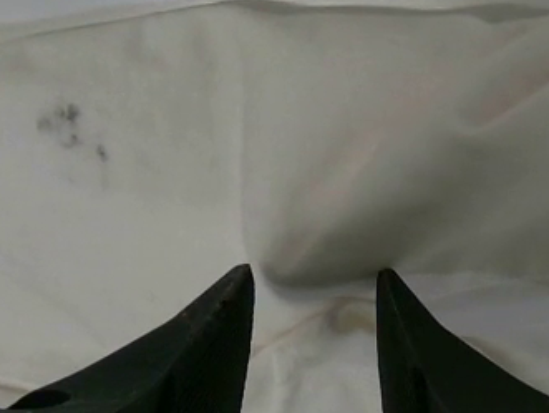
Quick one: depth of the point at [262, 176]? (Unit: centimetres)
18 centimetres
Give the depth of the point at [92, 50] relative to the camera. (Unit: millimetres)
186 millimetres
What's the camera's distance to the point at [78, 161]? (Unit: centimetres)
21 centimetres
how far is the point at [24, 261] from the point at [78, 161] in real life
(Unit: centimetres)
5 centimetres
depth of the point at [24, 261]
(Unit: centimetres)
24 centimetres
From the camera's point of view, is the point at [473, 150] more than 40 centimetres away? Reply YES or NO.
NO
